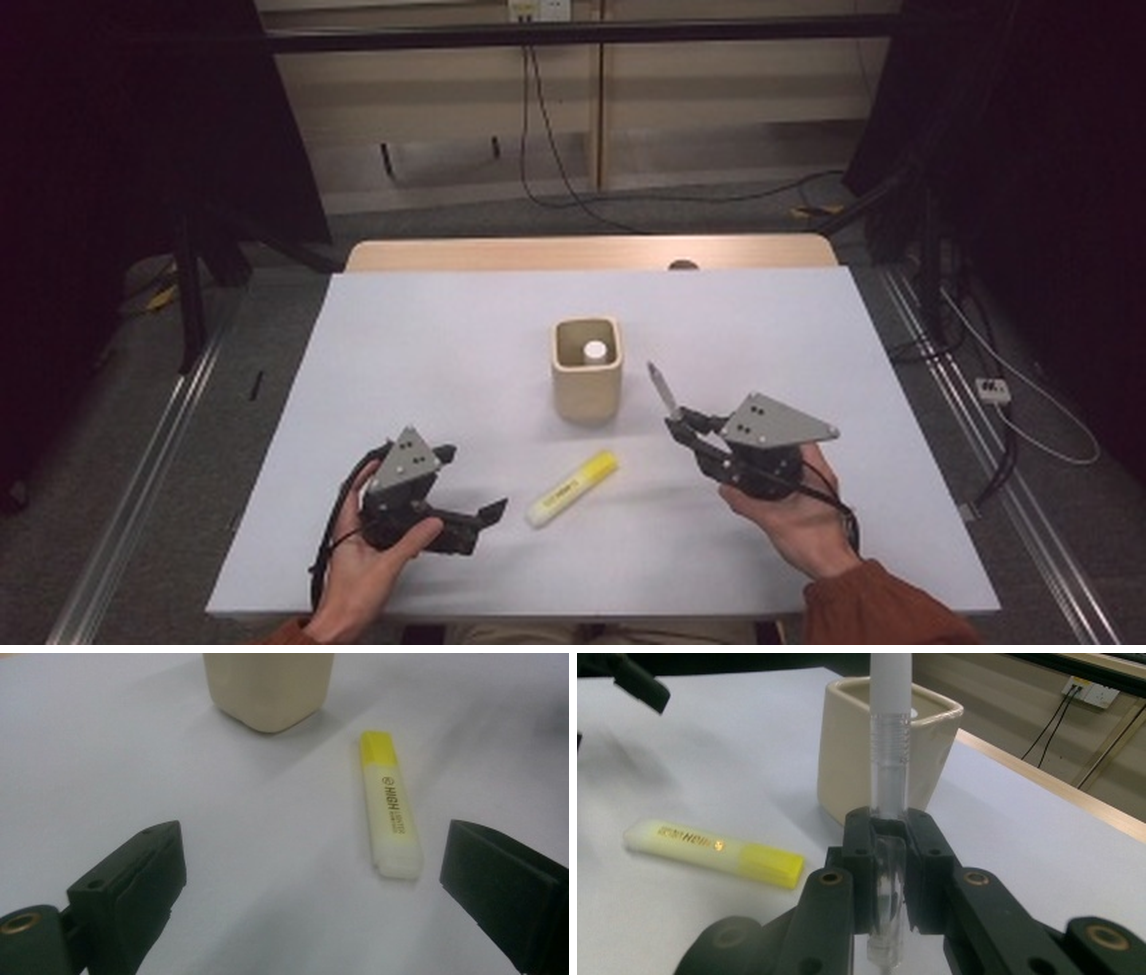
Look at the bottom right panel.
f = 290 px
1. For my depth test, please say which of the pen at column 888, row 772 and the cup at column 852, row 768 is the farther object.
The cup.
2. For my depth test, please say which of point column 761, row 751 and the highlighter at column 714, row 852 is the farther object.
Point column 761, row 751.
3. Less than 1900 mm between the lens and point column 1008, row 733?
Yes.
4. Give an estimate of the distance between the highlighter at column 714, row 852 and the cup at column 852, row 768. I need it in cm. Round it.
11 cm.
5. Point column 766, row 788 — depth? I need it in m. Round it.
0.27 m.
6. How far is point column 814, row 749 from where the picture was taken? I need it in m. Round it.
0.34 m.
